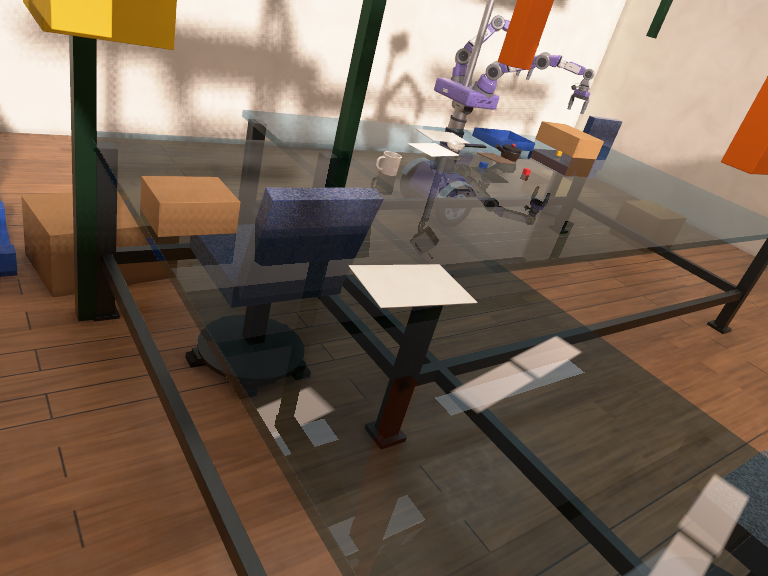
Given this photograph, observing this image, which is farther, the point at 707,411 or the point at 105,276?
the point at 707,411

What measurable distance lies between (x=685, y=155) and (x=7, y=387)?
6442 mm

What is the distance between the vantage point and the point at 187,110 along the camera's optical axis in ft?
14.37

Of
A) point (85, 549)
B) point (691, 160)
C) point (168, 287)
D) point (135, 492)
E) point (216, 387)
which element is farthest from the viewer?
point (691, 160)

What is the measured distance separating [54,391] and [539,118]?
609.1cm

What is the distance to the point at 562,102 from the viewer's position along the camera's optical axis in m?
6.79

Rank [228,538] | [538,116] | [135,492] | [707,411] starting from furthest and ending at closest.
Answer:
[538,116] → [707,411] → [135,492] → [228,538]

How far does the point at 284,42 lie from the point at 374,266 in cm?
352.6

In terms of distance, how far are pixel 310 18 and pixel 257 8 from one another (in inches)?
17.97

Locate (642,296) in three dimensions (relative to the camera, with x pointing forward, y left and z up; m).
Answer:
(4.048, -1.858, -0.061)

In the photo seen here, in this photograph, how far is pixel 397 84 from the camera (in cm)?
533.4

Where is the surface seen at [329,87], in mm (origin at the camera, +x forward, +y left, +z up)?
(4955, 480, 1764)

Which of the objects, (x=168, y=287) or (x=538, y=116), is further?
(x=538, y=116)

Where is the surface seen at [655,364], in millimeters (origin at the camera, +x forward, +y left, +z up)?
(3220, -1552, -437)

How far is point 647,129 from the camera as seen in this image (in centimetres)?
641.9

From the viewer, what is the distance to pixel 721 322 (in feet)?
12.59

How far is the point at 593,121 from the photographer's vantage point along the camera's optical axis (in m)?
4.50

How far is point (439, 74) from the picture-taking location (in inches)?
218.34

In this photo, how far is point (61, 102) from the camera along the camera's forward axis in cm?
388.1

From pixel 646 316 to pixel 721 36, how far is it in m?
4.34

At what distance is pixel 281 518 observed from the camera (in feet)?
5.78

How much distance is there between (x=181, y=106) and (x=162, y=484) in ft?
11.10

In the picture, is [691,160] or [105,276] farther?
[691,160]
